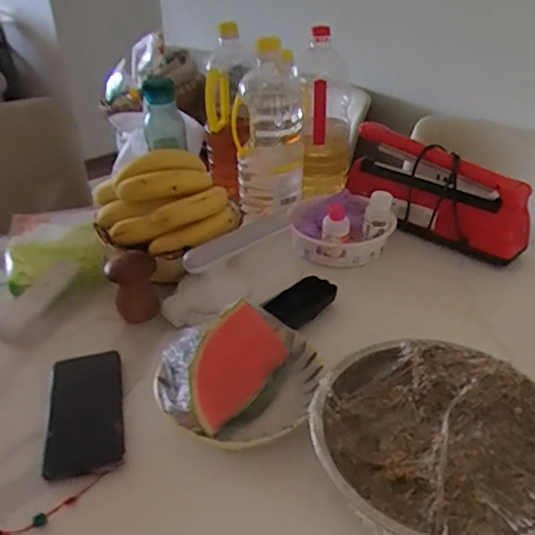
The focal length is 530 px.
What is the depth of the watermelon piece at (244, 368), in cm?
54.6
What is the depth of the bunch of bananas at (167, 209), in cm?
75.1
